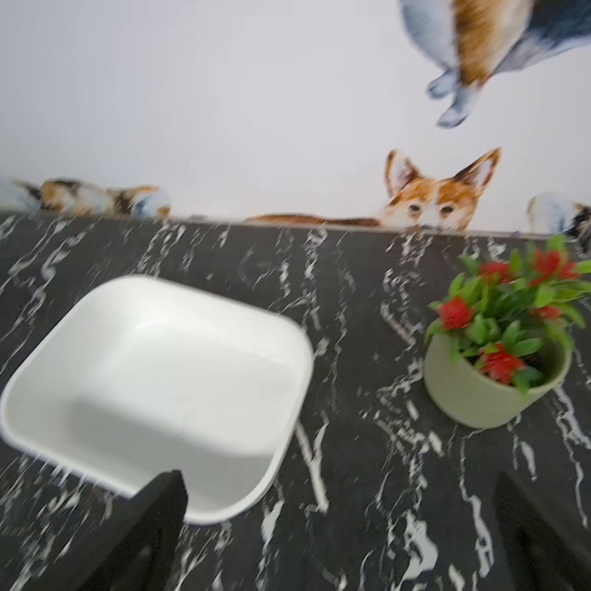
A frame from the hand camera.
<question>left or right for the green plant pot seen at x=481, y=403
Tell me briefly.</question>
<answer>Going by the photo, right.</answer>
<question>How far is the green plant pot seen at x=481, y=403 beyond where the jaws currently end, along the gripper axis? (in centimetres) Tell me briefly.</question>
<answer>About 15.2 centimetres along the axis.</answer>
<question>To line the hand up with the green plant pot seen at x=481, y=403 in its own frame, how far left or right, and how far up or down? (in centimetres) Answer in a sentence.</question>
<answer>You'd move 11.5 centimetres to the right and 11.1 centimetres down.</answer>
